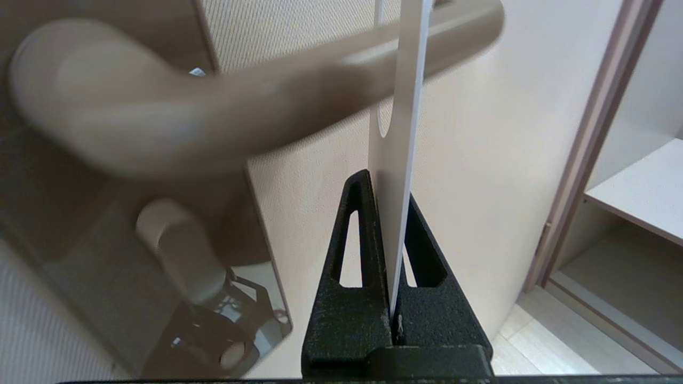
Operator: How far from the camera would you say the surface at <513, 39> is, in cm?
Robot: The depth is 36.1 cm.
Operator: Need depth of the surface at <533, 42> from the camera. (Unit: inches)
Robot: The surface at <533, 42> sits about 16.0 in away.
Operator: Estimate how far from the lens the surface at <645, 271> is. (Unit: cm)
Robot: It's 105.8 cm away.
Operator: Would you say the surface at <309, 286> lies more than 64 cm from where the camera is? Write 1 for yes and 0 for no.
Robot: 0
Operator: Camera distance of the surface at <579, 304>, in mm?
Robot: About 1028 mm.
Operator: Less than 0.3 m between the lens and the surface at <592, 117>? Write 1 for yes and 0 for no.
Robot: 0
